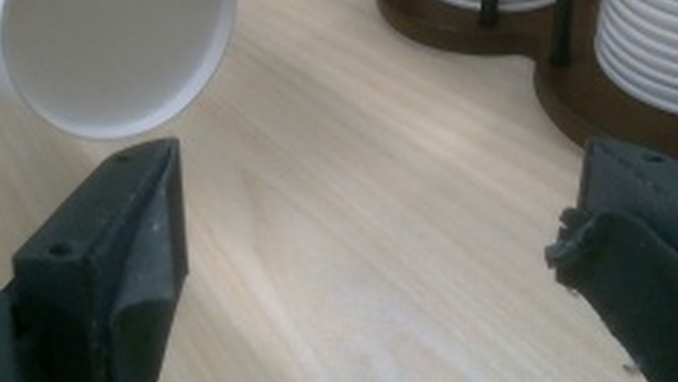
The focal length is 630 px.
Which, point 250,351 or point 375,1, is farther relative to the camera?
point 375,1

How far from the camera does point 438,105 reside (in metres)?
0.241

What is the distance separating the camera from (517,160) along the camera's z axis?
0.710ft

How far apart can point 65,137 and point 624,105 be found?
0.211 metres

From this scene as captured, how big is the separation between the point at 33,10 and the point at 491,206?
0.145 metres

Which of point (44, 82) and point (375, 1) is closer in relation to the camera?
point (44, 82)

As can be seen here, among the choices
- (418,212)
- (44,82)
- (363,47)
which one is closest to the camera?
(44,82)

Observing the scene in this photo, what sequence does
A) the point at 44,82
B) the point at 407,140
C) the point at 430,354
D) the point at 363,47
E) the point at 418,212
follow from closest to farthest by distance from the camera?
the point at 44,82
the point at 430,354
the point at 418,212
the point at 407,140
the point at 363,47

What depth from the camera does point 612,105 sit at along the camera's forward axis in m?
0.213

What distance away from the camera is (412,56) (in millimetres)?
266

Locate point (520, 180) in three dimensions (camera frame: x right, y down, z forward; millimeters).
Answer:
(60, -4, 210)

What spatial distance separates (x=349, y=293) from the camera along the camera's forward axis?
187mm

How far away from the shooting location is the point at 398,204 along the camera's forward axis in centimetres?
20.9

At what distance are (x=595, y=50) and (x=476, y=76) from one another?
45mm

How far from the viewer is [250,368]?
174 millimetres

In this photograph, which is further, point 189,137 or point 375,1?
point 375,1

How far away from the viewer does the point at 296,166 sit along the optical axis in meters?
0.226

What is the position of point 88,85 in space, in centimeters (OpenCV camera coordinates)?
(-5.0, -2.1, 12.3)

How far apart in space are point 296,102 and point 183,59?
0.117 metres

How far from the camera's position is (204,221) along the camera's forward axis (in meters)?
0.212

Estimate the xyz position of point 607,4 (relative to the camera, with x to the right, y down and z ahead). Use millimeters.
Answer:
(92, -65, 214)

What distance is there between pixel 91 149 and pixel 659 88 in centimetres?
20.6

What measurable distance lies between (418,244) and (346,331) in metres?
0.036
